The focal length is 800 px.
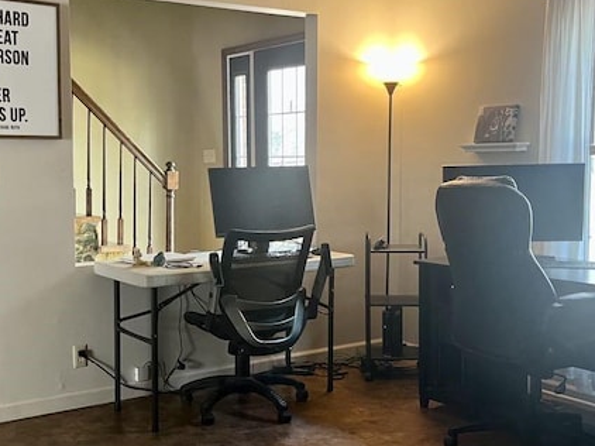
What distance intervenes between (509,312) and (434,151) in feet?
6.05

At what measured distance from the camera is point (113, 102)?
20.3ft

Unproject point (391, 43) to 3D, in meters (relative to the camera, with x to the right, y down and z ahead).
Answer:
(0.58, -1.12, 5.05)

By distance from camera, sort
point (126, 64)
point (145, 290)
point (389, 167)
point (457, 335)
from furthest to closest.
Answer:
point (126, 64)
point (389, 167)
point (145, 290)
point (457, 335)

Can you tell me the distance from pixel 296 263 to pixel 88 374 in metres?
1.22

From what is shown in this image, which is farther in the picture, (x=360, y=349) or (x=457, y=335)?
(x=360, y=349)

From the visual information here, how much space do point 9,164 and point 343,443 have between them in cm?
198

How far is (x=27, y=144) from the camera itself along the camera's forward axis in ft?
12.2

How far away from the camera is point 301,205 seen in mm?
4156

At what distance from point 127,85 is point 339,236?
2389 millimetres

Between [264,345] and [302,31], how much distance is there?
8.82ft

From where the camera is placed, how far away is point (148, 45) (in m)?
6.34

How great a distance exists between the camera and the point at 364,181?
16.4ft

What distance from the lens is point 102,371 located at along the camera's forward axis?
13.2ft

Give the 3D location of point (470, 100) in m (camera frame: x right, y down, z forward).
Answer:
(0.99, -0.70, 4.63)

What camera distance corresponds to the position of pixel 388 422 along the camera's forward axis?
3.79 m

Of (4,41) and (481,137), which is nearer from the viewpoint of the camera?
(4,41)

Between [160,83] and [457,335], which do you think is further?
[160,83]

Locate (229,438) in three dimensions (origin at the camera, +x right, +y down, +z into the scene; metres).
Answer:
(-0.31, 0.96, 3.55)

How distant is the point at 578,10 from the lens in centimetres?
399

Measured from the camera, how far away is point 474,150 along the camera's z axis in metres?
4.58

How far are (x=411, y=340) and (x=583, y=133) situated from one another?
5.77 feet

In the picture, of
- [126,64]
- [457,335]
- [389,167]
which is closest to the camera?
[457,335]
